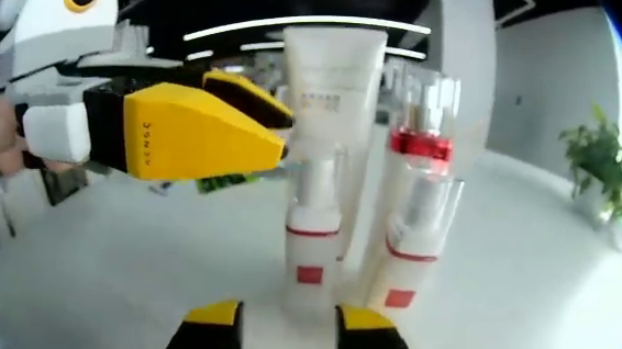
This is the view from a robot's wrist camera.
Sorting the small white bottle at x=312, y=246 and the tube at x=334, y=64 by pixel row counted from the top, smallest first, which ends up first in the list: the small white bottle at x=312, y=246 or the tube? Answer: the tube
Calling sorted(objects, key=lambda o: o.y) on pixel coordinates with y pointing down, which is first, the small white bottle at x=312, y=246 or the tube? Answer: the tube
